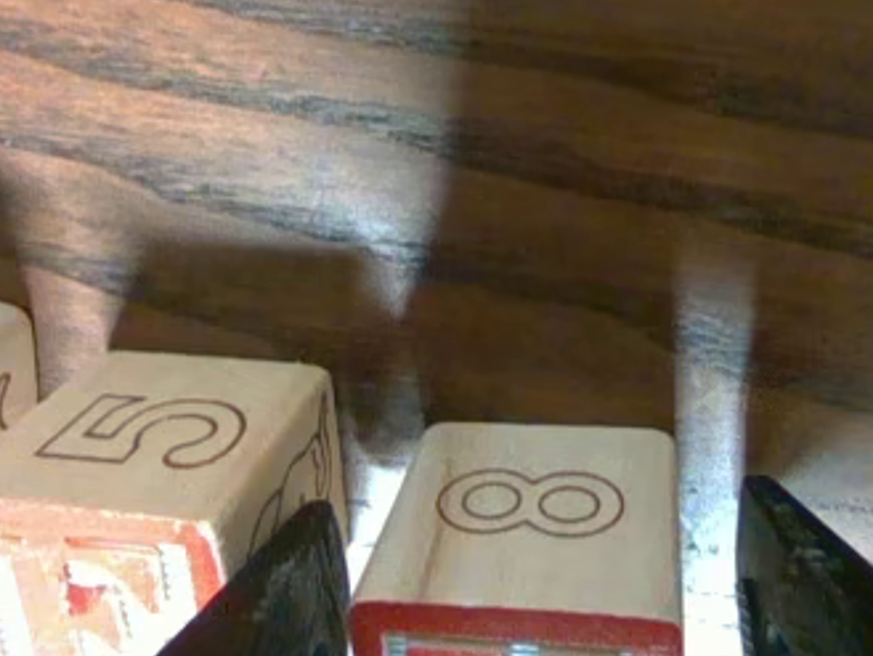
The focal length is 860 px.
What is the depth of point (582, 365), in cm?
9.9
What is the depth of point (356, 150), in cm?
9.4
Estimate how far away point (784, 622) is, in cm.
7.8
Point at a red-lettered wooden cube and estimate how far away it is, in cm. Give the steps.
Position in the image: (516, 598)
Opposite edges: (364, 577), (677, 577)
Span in pixels = 677 - 364 = 313 px
Physical span ~ 2.9 cm
Distance = focal length * physical span / span in pixels = 860 * 2.9 / 313 = 8.0 cm
